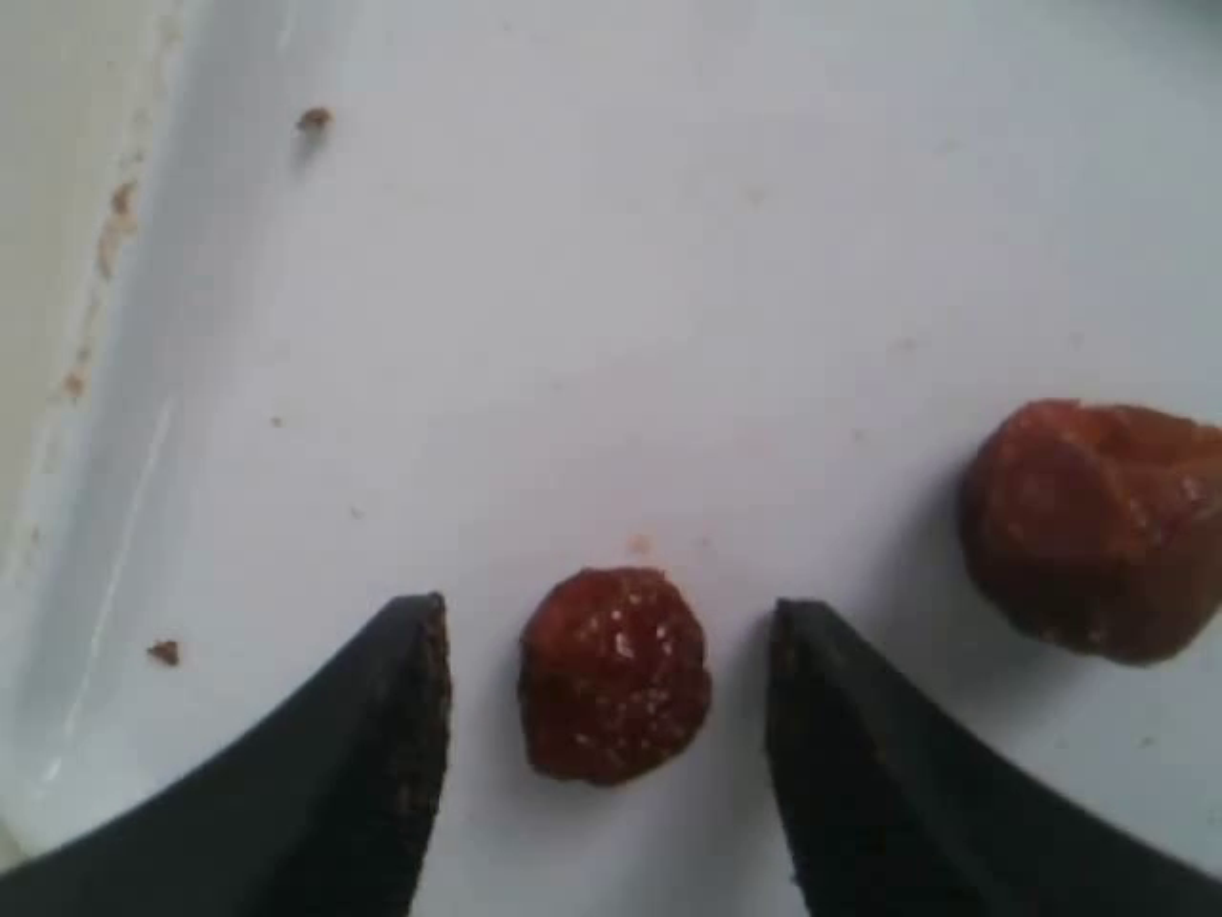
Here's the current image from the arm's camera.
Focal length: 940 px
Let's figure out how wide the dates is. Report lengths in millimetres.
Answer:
24 millimeters
